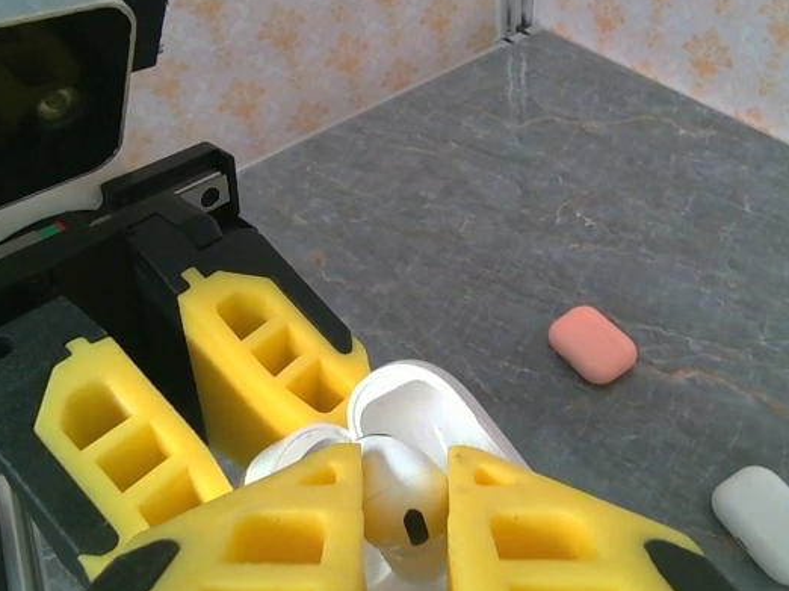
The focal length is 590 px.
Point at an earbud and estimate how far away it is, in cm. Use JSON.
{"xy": [405, 485], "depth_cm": 8.4}
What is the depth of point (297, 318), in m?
0.132
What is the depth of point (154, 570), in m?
0.058
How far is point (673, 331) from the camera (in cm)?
43.9
